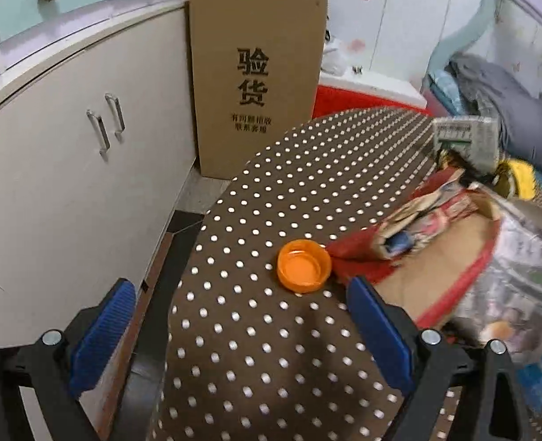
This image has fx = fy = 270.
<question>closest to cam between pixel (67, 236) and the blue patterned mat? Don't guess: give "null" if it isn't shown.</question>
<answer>null</answer>
<question>Please compare pixel (296, 167) and pixel (123, 318) and say which is nearer to the camera.</question>
<answer>pixel (123, 318)</answer>
<question>What's the depth to the red wrapper (centimeters)? Roughly is fine. Don't guess: give "null" if it isn't shown.</question>
<answer>12</answer>
<question>Is the separation between pixel (224, 50) and the camera under 50 centimeters? (yes/no)</question>
<answer>no</answer>
<question>Give a pixel on the orange bottle cap, and its distance along the optical axis in centimeters. Don't guess: give "null" if it isn't shown.</question>
<answer>(304, 265), 16 centimeters</answer>
